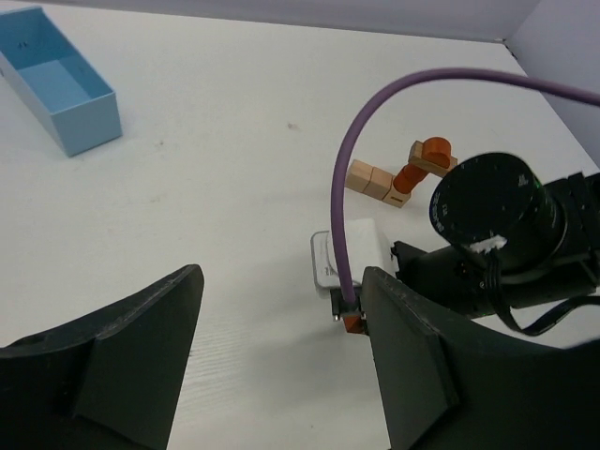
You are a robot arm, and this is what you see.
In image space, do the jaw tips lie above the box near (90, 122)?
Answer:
no
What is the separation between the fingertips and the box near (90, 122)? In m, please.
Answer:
0.388 m
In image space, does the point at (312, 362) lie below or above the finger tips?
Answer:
below
